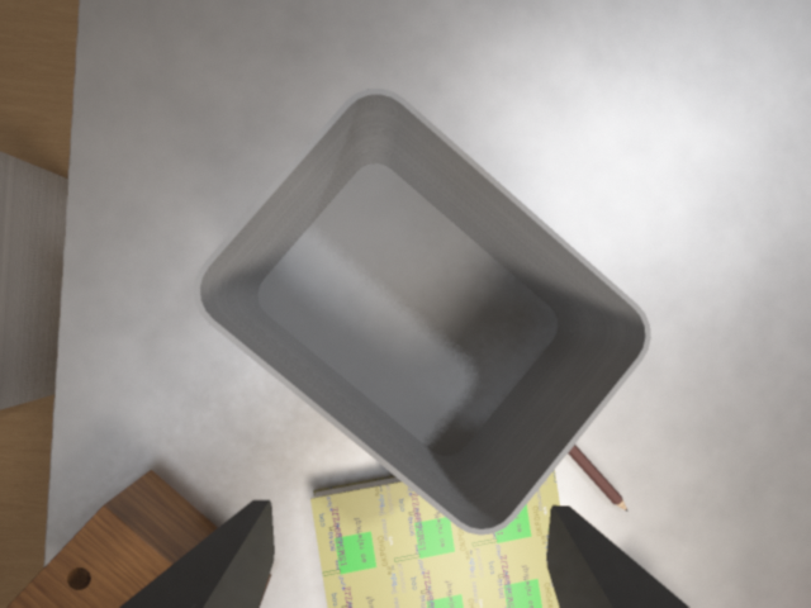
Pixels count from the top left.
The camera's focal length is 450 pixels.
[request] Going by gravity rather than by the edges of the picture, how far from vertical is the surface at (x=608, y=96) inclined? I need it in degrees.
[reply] 90 degrees
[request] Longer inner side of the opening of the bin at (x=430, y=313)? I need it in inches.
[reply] 7.5 inches
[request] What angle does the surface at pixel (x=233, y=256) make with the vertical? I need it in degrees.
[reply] 0 degrees
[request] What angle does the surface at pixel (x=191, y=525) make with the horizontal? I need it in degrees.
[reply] 90 degrees
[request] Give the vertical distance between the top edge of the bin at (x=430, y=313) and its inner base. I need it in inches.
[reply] 4.3 inches
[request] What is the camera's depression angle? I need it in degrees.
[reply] 86 degrees
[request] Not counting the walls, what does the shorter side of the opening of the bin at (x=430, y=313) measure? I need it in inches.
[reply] 5.4 inches
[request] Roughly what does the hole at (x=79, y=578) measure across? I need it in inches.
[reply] 0.5 inches
